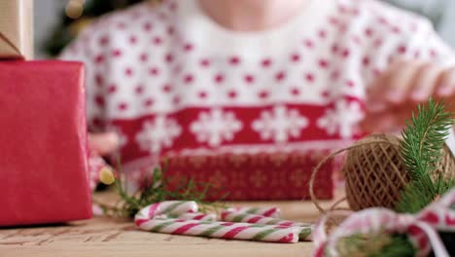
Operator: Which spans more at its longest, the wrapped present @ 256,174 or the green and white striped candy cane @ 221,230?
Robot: The wrapped present.
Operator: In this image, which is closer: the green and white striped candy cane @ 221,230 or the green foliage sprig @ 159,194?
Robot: The green and white striped candy cane.
